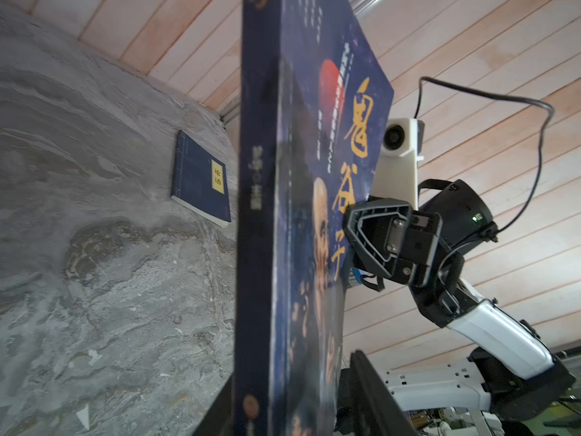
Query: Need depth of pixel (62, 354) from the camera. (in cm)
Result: about 23.9 cm
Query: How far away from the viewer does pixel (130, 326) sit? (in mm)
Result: about 298 mm
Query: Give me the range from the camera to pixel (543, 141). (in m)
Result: about 0.576 m
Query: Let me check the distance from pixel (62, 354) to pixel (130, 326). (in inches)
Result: about 2.5 in
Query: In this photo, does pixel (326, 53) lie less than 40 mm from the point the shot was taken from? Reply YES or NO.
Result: NO
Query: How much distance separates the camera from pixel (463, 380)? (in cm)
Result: about 39.4 cm
